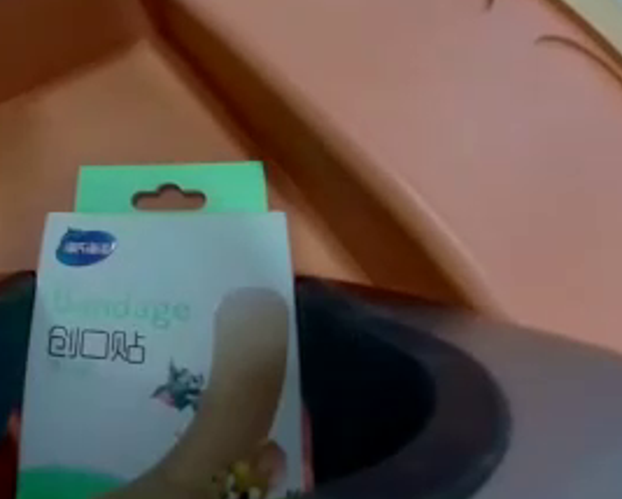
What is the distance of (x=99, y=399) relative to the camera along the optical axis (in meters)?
0.069

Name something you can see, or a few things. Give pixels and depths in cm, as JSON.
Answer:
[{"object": "orange container", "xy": [432, 61], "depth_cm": 10.1}]

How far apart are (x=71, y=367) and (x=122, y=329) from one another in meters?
0.014

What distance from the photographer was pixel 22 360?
0.225 feet

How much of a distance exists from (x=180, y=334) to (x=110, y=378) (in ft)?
0.059

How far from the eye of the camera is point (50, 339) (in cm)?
6.9

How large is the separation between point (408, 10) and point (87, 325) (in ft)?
0.435

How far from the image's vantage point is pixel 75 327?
0.070 m

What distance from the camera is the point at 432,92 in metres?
0.097

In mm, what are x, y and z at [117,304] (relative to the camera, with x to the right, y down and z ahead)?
(-41, 15, 74)

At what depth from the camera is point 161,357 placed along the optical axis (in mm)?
76

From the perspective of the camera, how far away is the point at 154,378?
0.074 metres

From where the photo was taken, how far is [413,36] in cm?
10.2

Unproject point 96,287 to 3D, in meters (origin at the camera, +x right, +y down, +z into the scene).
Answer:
(-0.046, 0.012, 0.073)
